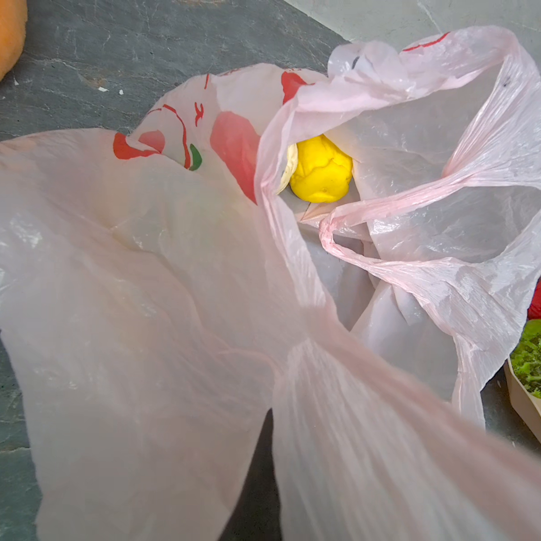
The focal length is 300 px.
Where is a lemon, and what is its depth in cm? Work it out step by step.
Position in the image: (321, 177)
Endpoints: (297, 164), (352, 175)
Span in pixels = sqrt((352 - 297)^2 + (175 - 164)^2) = 56 px
Actual span: about 5.1 cm
Distance from the camera = focal length * actual span / span in pixels = 300 * 5.1 / 56 = 27.3 cm
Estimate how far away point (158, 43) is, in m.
0.310
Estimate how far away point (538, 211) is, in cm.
19.1
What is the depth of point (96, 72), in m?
0.269
